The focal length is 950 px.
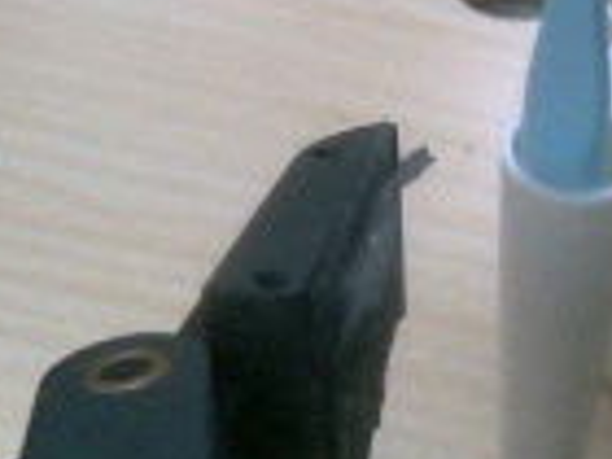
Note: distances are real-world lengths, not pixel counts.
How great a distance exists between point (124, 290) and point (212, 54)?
0.102 metres

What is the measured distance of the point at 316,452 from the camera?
7.7cm

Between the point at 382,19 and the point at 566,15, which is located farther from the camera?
the point at 382,19

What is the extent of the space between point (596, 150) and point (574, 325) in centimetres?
3.5

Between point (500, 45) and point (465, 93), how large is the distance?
0.032 metres

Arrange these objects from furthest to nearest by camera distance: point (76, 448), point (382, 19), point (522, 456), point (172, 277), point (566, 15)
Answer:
point (382, 19) > point (172, 277) > point (522, 456) > point (566, 15) > point (76, 448)

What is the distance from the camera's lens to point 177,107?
0.312 m

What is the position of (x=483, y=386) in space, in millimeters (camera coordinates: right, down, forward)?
(43, 38, 230)

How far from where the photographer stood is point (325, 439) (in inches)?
3.03

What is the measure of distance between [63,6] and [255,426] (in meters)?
0.308

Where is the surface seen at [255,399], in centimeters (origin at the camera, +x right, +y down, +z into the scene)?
(-0.3, 1.3, 7.6)

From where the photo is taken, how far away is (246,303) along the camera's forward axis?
0.074 metres

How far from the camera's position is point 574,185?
0.448ft

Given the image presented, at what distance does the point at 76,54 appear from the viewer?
33.6 centimetres

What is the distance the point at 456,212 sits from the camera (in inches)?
10.55

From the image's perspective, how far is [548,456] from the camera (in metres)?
0.187

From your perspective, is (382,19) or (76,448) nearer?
(76,448)

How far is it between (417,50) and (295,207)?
0.812 ft

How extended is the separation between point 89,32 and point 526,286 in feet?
0.769

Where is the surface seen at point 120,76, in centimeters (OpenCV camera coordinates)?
(-5.8, -5.0, 32.6)

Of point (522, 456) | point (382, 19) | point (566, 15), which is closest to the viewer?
point (566, 15)

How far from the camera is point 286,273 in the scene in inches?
2.98

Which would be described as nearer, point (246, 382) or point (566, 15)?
point (246, 382)
